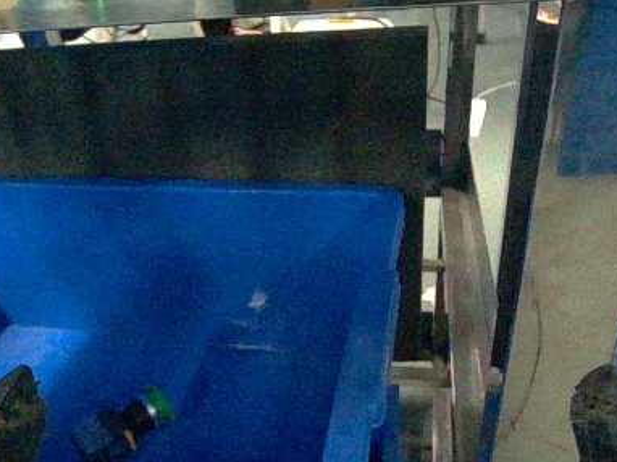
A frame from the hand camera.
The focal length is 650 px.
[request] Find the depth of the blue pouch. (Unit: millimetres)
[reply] Not in this picture.
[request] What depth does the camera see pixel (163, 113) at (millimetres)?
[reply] 516 mm.
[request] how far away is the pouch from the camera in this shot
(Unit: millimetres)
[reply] Not in this picture.
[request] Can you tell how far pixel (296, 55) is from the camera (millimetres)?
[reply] 473 mm.
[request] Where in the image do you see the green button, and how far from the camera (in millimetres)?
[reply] (123, 425), 487 mm
